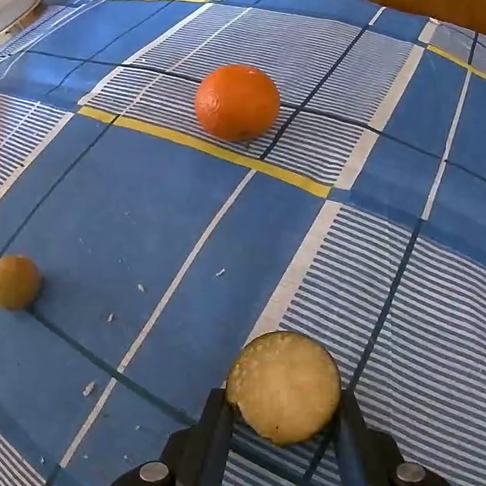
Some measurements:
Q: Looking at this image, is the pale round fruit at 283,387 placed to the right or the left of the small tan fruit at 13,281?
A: right
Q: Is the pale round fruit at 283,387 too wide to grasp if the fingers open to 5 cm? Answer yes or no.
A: no
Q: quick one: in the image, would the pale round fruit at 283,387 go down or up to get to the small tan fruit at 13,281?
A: up
